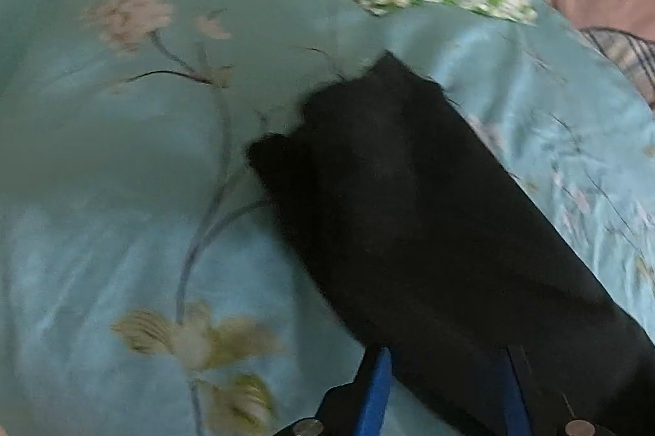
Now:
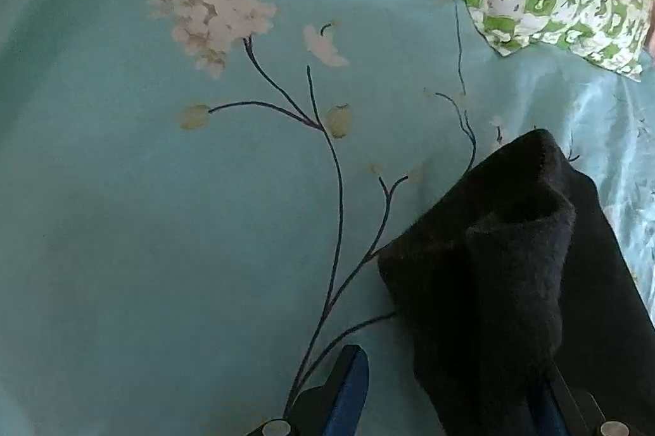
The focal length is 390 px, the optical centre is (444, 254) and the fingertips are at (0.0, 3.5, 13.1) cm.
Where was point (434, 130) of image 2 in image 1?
[307, 74]
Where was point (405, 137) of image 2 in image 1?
[280, 81]
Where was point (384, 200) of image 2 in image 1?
[260, 125]
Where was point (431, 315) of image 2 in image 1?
[290, 189]
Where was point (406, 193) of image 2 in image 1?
[279, 119]
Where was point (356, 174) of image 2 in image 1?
[238, 111]
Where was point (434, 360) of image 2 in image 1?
[301, 228]
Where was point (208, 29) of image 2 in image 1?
[124, 29]
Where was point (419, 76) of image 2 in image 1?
[294, 38]
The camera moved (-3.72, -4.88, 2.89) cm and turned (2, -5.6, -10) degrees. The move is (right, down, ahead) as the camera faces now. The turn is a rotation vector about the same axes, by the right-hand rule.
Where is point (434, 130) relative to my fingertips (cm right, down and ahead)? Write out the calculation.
In image 1: (307, 74)
Lens distortion: too large to triangulate
Depth by eye ~ 18.0 cm
Right of the camera ~ -0.5 cm
Down from the camera ~ -5.9 cm
From the fingertips = (right, down, depth) - fingertips = (-0.5, -5.9, 18.0) - (0.0, 3.5, 13.1) = (-0.5, -9.4, 4.9) cm
Is that point where the fingertips would close? no
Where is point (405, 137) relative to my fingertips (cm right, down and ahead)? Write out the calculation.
In image 1: (280, 81)
Lens distortion: too large to triangulate
Depth by eye ~ 16.6 cm
Right of the camera ~ -1.7 cm
Down from the camera ~ -5.2 cm
From the fingertips = (right, down, depth) - fingertips = (-1.7, -5.2, 16.6) - (0.0, 3.5, 13.1) = (-1.7, -8.7, 3.5) cm
Is that point where the fingertips would close? no
